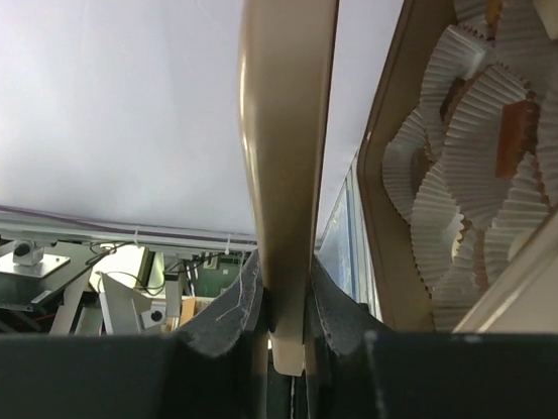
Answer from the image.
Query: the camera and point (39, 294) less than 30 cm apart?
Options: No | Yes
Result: No
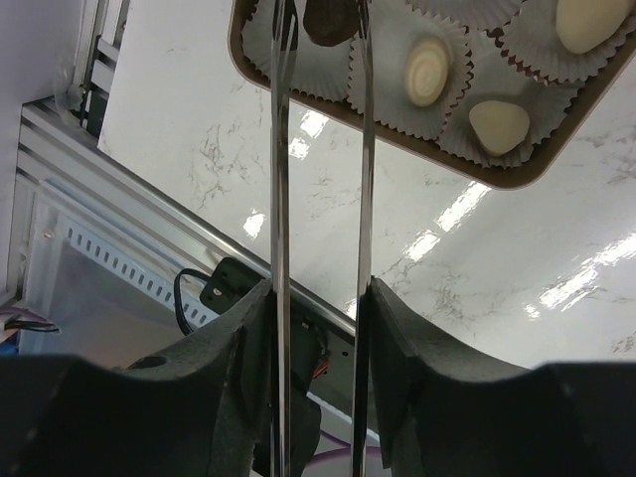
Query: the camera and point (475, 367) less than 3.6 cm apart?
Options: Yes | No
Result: No
